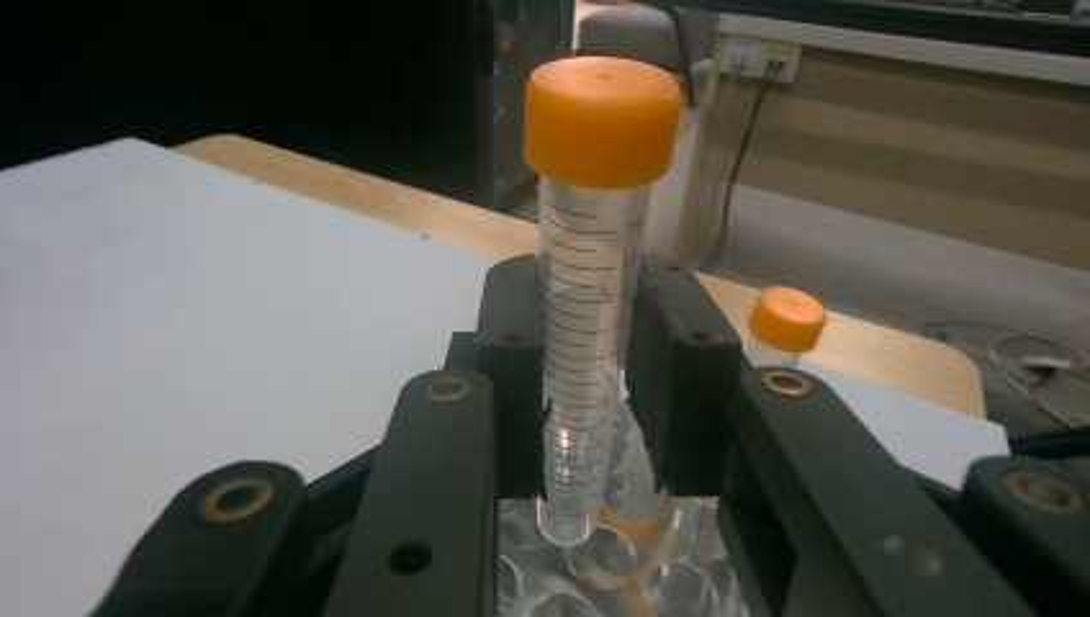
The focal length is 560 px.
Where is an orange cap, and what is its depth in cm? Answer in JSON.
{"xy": [602, 101], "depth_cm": 6.1}
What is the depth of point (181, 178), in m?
0.521
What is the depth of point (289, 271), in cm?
40.2
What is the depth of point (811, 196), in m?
1.370
